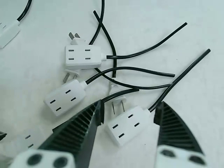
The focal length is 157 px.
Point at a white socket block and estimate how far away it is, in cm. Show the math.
Pixel: (126, 124)
Edges: (111, 137), (148, 110)
Size in the image = √((148 - 111)² + (137 - 110)²) = 46 px
True size ≈ 5.7 cm
Depth = focal length · true size / size in the image = 157 · 5.7 / 46 = 19.5 cm
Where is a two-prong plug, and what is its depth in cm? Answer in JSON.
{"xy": [119, 98], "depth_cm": 20.5}
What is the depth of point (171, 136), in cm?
9.1
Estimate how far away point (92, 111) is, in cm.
11.8
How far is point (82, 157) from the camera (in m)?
0.085
